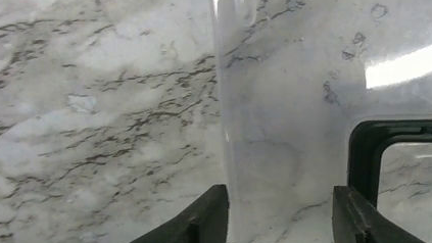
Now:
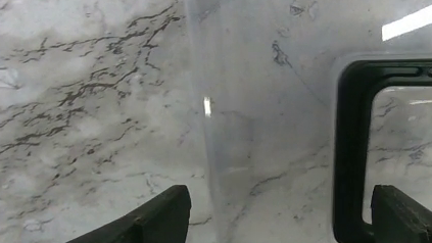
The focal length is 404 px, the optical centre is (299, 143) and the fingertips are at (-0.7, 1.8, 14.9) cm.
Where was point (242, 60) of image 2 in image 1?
[295, 97]
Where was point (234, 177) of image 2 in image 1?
[275, 202]
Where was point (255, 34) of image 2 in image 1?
[309, 75]
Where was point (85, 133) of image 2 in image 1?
[147, 156]
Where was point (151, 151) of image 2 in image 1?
[205, 175]
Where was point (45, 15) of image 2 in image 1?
[127, 52]
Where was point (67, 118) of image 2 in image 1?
[133, 142]
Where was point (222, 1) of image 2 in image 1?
[282, 45]
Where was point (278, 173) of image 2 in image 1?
[319, 201]
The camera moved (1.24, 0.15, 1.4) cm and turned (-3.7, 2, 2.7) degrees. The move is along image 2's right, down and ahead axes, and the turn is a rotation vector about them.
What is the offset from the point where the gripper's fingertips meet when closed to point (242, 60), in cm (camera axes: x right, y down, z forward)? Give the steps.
In image 1: (295, 97)
Lens distortion: small
Corrected for the turn = (295, 97) rotated by (3.7, -2, -2.7) degrees = (278, 71)
Disparity in x = 278 - 242 = 36 px
Pixels from centre = 278 - 299 = -21 px
Depth = (focal length × move right - pixels from centre × move ahead) / disparity = (404 × 1.24 - (-21) × 1.4) / 36 = (500.96 - (-29.4)) / 36 = 530.36 / 36 = 14.7 cm
Right of the camera = (x - centre x) × depth / focal length = (242 - 299) × 14.7 / 404 = -2.1 cm
Down from the camera = (y - centre y) × depth / focal length = (60 - 143) × 14.7 / 404 = -3.0 cm
Offset = (right, down, depth) - fingertips = (-2.1, -3.0, 14.7) - (-0.7, 1.8, 14.9) = (-1.4, -4.8, -0.2) cm
Is that point where the fingertips would close? no
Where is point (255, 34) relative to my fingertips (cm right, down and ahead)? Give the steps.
In image 1: (309, 75)
Lens distortion: small
Corrected for the turn = (309, 75) rotated by (3.7, -2, -2.7) degrees = (291, 48)
Disparity in x = 291 - 255 = 36 px
Pixels from centre = 291 - 299 = -8 px
Depth = (focal length × move right - pixels from centre × move ahead) / disparity = (404 × 1.24 - (-8) × 1.4) / 36 = (500.96 - (-11.2)) / 36 = 512.16 / 36 = 14.2 cm
Right of the camera = (x - centre x) × depth / focal length = (255 - 299) × 14.2 / 404 = -1.5 cm
Down from the camera = (y - centre y) × depth / focal length = (34 - 143) × 14.2 / 404 = -3.8 cm
Offset = (right, down, depth) - fingertips = (-1.5, -3.8, 14.2) - (-0.7, 1.8, 14.9) = (-0.8, -5.6, -0.7) cm
Is that point where the fingertips would close? no
